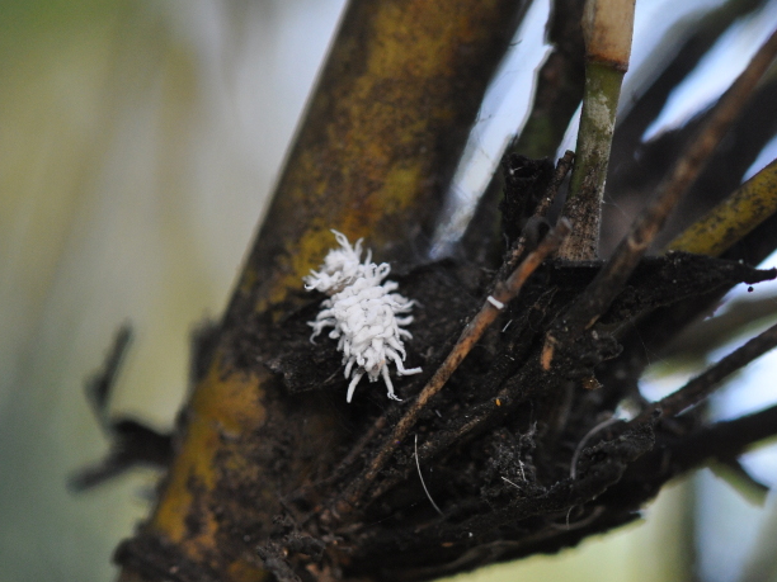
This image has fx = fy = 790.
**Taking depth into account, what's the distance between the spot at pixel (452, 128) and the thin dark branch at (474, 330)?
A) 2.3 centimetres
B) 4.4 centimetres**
A

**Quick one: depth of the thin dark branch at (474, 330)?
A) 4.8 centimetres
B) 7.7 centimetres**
A

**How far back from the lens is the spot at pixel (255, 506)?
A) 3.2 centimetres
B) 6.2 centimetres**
B

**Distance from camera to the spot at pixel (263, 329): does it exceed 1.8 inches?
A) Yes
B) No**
A

